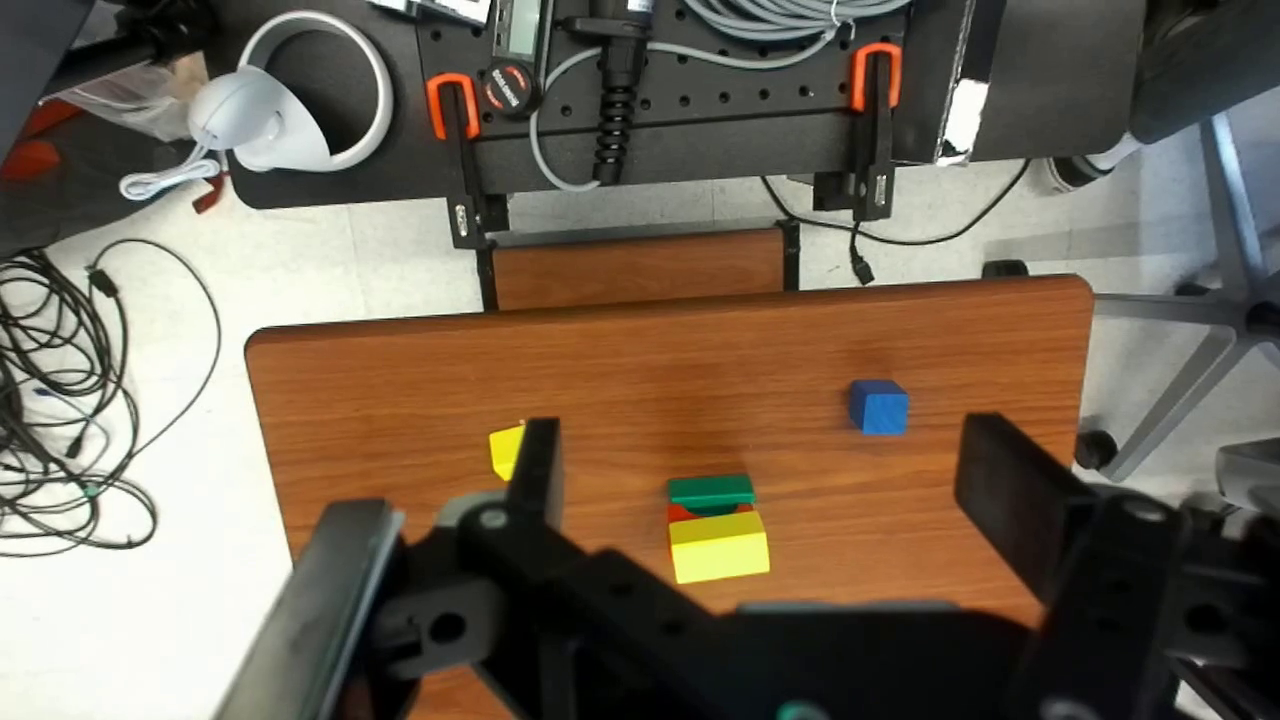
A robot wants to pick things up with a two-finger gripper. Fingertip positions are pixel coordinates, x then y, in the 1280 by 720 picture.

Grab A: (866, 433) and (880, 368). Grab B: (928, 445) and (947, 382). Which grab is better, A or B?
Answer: A

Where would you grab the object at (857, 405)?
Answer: [[820, 410], [927, 393]]

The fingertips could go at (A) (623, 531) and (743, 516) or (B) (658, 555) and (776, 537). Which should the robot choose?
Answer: B

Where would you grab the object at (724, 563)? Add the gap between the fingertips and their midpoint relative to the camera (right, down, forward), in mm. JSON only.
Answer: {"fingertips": [[664, 562], [770, 496]], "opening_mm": 89, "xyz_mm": [52, 116, 509]}

